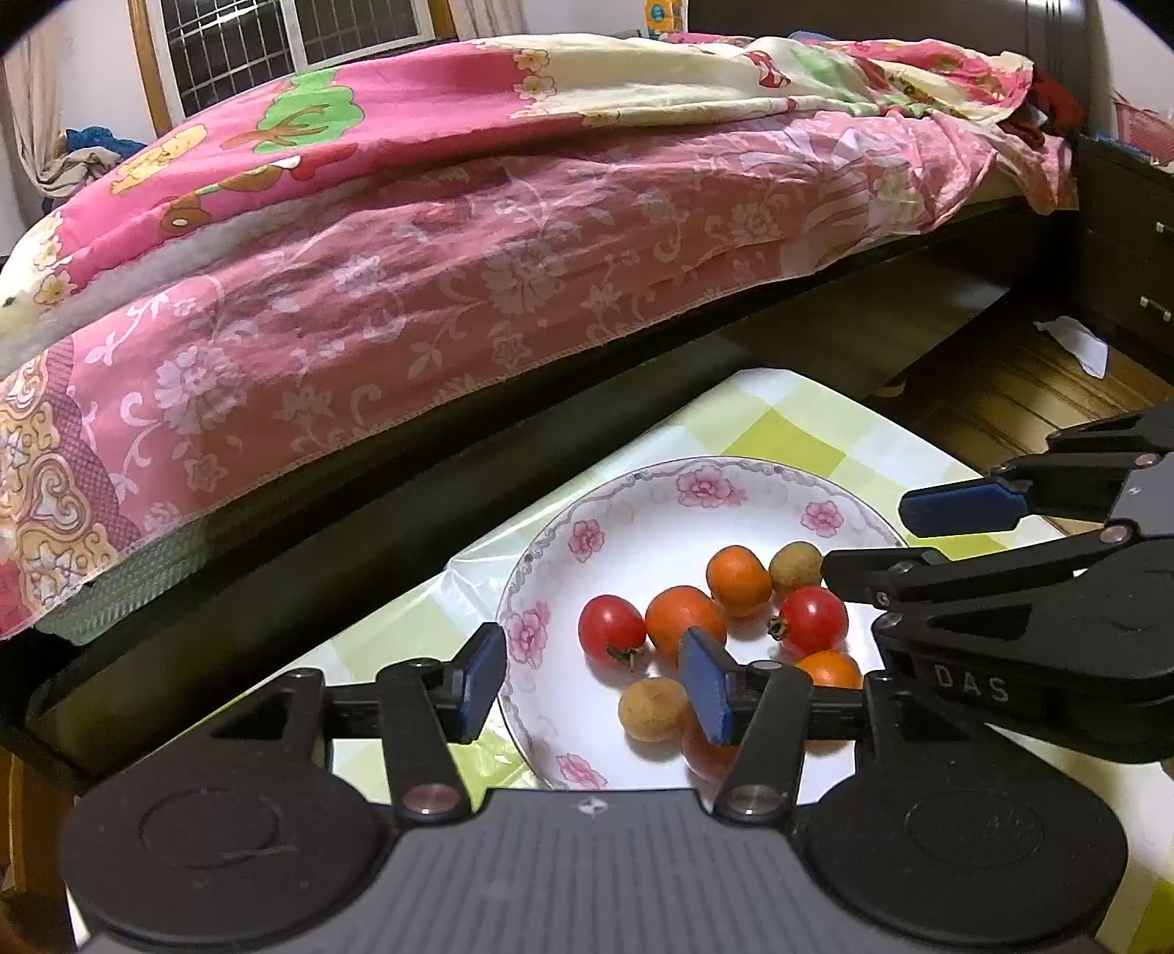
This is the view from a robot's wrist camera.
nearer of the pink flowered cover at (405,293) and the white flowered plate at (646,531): The pink flowered cover.
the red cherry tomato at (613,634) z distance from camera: 8.3 in.
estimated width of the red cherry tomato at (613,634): 1.1 in.
